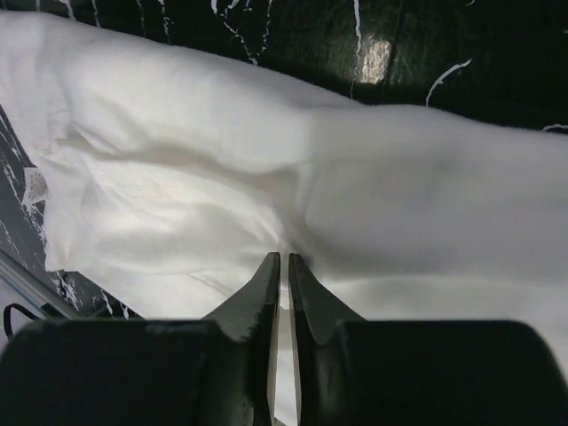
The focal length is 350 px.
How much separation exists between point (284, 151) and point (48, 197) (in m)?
0.23

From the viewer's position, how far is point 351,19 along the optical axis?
107mm

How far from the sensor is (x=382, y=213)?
122 millimetres

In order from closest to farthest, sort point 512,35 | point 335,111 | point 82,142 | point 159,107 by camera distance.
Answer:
point 512,35
point 335,111
point 159,107
point 82,142

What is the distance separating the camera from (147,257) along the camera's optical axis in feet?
0.67

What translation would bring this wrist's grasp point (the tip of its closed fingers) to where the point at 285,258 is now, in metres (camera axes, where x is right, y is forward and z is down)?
(0.001, 0.002, -0.001)

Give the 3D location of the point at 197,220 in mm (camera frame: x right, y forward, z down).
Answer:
(-45, 173, 2)

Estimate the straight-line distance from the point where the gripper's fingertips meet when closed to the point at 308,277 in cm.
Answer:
3.6

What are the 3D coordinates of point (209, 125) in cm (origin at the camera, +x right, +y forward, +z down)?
(-3.1, 13.7, -3.6)

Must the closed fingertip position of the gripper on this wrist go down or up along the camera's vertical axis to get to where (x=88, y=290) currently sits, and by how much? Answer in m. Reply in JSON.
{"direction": "down", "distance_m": 0.062}

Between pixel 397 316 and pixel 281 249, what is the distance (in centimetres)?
5.5

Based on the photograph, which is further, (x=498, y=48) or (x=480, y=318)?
(x=480, y=318)

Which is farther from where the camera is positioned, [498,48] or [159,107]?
[159,107]

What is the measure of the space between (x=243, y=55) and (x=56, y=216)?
0.22 m

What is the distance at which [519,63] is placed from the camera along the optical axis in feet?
0.29

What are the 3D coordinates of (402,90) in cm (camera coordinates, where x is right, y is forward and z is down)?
(3.6, 10.8, -4.0)

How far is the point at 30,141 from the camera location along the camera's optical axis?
242 mm

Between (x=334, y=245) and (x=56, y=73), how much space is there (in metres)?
0.17

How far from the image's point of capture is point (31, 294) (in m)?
0.55

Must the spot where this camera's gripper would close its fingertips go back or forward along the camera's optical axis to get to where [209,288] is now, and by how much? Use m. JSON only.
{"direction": "forward", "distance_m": 0.061}

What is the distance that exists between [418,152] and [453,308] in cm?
6.3

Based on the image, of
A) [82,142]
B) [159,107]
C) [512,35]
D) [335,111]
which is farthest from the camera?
[82,142]

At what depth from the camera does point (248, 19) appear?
127 mm

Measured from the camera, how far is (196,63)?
129 millimetres

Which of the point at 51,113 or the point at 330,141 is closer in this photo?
the point at 330,141

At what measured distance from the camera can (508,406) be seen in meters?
0.03
